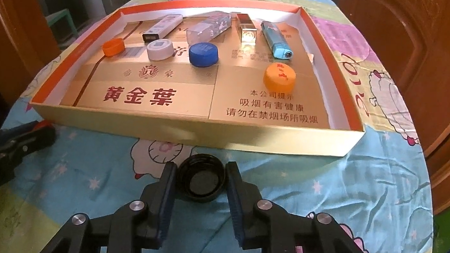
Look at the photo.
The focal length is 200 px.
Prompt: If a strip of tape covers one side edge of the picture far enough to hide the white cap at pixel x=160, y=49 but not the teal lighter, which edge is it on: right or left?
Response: Left.

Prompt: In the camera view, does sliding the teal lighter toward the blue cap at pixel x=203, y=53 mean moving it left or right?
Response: Left.

